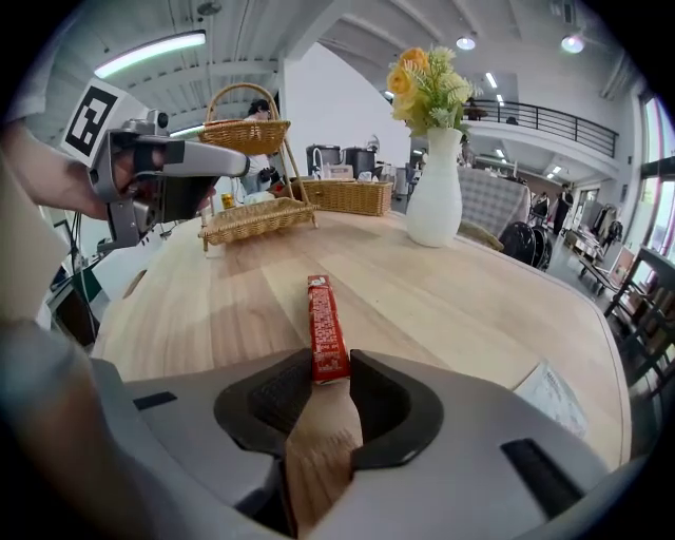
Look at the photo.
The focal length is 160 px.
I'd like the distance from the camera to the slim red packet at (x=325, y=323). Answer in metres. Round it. Around 0.12 metres.
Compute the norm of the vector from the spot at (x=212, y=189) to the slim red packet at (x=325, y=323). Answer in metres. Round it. Around 0.18 metres.
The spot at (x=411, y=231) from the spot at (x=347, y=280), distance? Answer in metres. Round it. Around 0.18 metres.
